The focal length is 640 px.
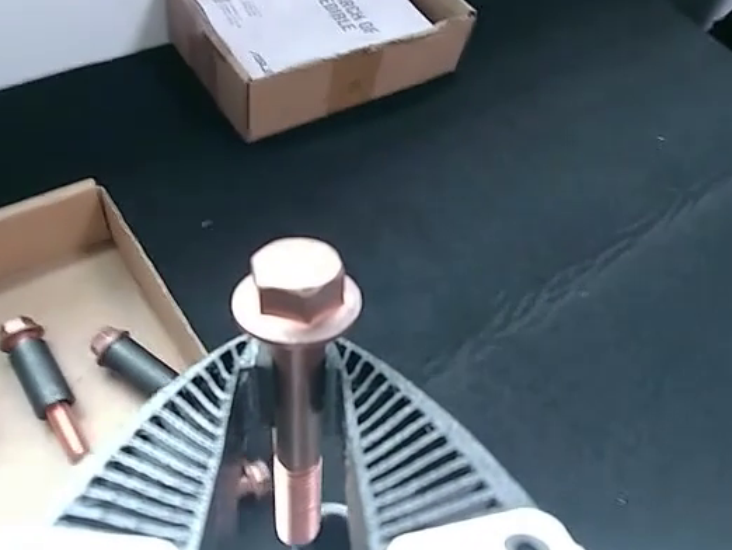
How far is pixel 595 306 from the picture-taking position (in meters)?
0.413

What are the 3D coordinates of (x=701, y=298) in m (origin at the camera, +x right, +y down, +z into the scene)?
(0.227, 0.015, 0.441)

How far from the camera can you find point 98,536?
0.079 m

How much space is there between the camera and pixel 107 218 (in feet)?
1.089

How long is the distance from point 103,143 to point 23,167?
4.6 cm

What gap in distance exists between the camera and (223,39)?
0.395 meters

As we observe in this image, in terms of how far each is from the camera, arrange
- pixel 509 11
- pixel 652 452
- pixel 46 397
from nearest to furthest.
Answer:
1. pixel 46 397
2. pixel 652 452
3. pixel 509 11

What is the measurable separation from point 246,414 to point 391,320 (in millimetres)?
248

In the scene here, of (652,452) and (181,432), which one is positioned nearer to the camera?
(181,432)

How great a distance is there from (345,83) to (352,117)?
27 millimetres

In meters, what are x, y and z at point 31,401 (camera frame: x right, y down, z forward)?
(-0.146, 0.055, 0.277)

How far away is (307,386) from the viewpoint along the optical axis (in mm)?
124

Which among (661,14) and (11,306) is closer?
(11,306)

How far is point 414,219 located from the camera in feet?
1.346

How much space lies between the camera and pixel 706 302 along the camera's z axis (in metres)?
0.439

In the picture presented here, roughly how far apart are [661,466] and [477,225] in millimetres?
175

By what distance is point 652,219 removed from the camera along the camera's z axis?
0.473 metres
